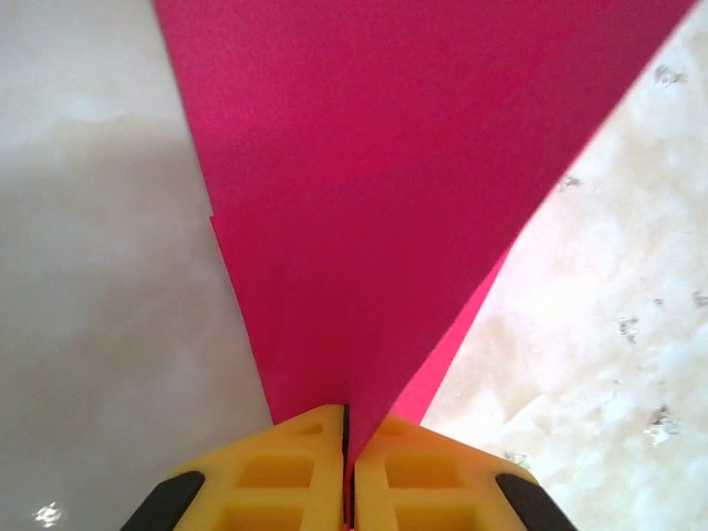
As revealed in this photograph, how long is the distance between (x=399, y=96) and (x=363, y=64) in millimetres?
11

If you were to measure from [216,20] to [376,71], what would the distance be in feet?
0.114

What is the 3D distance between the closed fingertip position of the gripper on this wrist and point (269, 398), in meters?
0.019

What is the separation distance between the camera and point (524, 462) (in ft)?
0.414

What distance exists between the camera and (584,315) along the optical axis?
0.424 ft

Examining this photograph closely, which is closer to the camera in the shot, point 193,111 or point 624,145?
point 193,111

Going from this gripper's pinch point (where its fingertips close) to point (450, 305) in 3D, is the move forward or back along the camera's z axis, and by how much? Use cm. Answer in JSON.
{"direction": "back", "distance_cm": 2.4}

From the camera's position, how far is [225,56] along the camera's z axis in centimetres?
8.6

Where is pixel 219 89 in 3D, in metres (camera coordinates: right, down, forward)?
(-0.025, -0.036, 0.087)

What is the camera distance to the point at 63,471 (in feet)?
0.272

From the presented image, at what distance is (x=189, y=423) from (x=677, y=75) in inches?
6.69

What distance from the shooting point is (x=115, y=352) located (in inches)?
3.31

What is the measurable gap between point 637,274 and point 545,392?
0.161 feet

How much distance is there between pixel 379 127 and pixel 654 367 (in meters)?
0.124

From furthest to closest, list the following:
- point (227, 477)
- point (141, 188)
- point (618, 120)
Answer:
point (618, 120) > point (141, 188) > point (227, 477)

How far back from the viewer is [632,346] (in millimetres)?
139

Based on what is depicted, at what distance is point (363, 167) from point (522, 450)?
0.307 feet

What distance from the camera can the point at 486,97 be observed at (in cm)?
9.9

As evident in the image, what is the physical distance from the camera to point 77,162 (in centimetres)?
7.9

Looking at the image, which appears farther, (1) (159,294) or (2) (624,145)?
(2) (624,145)

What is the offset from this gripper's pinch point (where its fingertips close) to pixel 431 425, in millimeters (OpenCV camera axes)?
(21, 6, 19)

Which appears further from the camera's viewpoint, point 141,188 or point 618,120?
point 618,120

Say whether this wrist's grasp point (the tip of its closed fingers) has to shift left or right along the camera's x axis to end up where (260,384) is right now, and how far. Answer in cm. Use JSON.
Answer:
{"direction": "left", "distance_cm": 2.0}

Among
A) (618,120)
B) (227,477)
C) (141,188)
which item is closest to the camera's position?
(227,477)

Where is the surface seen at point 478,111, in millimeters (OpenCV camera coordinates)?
(30, -36, 99)

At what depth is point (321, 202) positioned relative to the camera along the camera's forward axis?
0.305ft

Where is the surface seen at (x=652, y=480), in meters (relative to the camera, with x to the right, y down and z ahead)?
(0.106, 0.073, 0.149)
